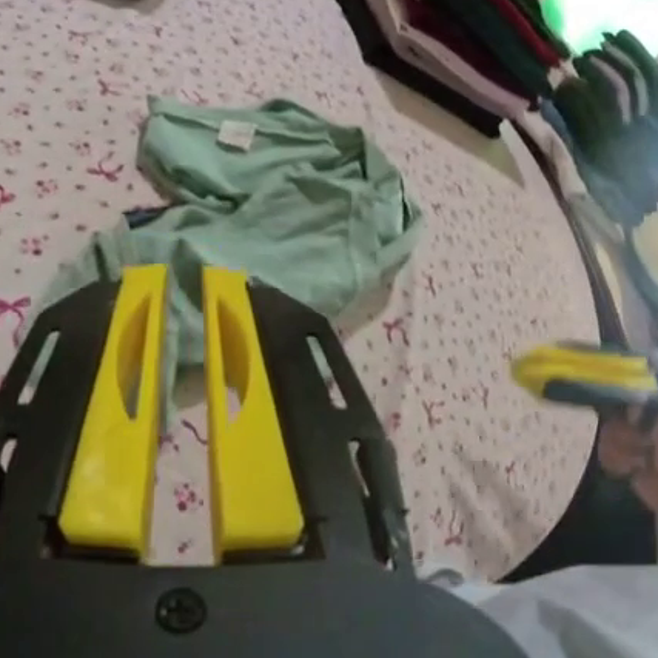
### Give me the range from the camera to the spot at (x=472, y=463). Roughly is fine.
approximately 43 cm

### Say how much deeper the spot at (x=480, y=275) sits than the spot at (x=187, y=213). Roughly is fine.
approximately 27 cm

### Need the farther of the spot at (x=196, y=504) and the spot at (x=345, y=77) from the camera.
the spot at (x=345, y=77)

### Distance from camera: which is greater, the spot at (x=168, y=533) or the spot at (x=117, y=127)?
the spot at (x=117, y=127)

